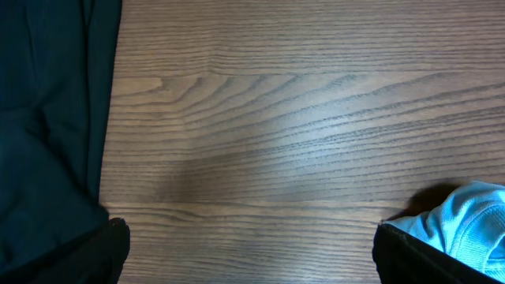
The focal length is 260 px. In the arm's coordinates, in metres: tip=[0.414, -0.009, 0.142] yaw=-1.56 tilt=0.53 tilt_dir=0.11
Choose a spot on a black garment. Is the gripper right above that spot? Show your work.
Black garment: pixel (58, 32)
Where the gripper would land: (261, 189)
Error right in the image ≈ -0.196 m
Error up in the image ≈ 0.148 m
Image right, in the arm's axes = (cos(yaw), sin(yaw)) = (cos(-1.56), sin(-1.56)) = (0.011, -1.000)
Image up, in the arm's axes = (-sin(yaw), cos(yaw)) = (1.000, 0.011)
Move = error right · image right + error up · image up = -0.196 · (0.011, -1.000) + 0.148 · (1.000, 0.011) = (0.146, 0.198) m
New position = tip + move = (0.414, -0.009) + (0.146, 0.198) = (0.560, 0.189) m
Distance to move = √(0.146² + 0.198²) = 0.246 m
Lined up (within 0.02 m)? 0.246 ≥ 0.02, so no
